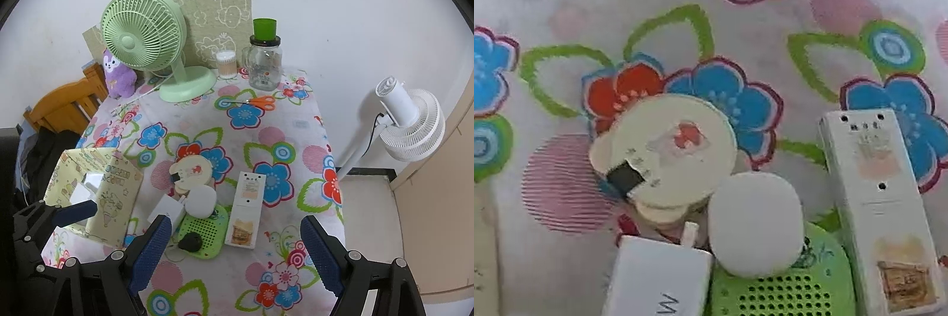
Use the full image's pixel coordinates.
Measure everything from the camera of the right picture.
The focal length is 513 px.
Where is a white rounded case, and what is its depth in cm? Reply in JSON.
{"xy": [757, 223], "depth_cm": 25.1}
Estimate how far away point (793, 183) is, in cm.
28.8
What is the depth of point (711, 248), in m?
0.25
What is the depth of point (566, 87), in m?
0.31
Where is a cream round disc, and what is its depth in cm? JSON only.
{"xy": [665, 152], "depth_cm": 28.3}
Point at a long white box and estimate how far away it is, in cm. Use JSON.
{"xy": [882, 219], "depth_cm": 25.9}
